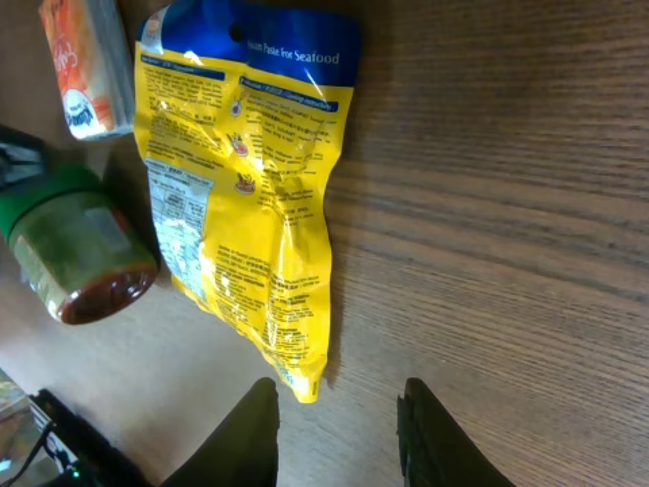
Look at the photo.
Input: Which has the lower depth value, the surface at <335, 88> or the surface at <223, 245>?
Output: the surface at <335, 88>
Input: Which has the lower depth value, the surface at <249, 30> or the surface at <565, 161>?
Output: the surface at <565, 161>
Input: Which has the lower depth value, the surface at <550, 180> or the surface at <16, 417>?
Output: the surface at <550, 180>
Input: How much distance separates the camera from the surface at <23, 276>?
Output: 514 millimeters
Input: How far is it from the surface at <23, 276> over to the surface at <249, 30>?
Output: 485 millimeters
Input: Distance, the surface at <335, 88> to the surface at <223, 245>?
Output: 89 millimeters
